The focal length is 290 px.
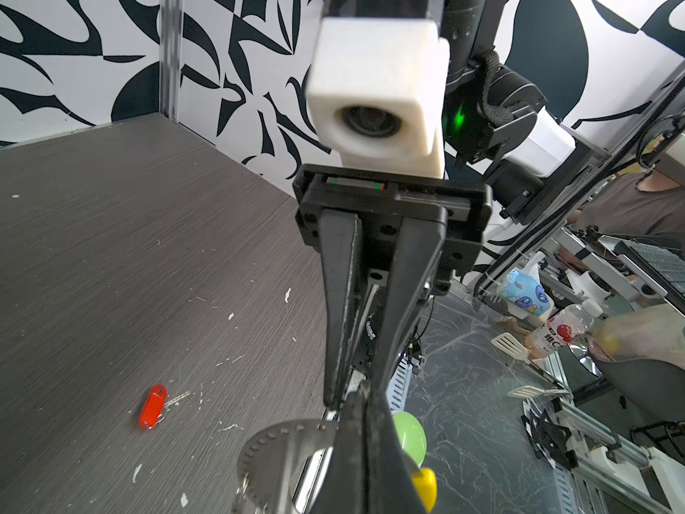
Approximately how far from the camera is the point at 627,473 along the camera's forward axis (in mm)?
609

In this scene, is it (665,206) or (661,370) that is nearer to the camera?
(661,370)

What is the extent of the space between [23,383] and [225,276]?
0.264 meters

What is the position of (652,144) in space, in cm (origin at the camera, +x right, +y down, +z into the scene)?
(49.3, -16.7, 41.3)

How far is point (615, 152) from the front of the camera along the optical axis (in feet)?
1.745

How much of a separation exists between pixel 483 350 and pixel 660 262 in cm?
37.0

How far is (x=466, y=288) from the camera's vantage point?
834mm

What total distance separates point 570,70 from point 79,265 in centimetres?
91.5

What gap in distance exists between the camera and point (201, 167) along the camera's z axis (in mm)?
736

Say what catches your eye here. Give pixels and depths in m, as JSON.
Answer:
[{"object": "red-orange key", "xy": [152, 407], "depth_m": 0.382}]

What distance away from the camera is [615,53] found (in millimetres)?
477

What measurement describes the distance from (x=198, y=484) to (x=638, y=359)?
1.447m

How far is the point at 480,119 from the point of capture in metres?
0.193

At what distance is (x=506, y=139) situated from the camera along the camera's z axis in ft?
0.675

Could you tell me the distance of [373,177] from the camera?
14.1 centimetres

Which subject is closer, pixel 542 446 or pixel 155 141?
pixel 542 446

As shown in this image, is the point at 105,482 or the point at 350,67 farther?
the point at 105,482

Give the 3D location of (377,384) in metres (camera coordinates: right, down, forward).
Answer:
(0.014, 0.047, 0.114)
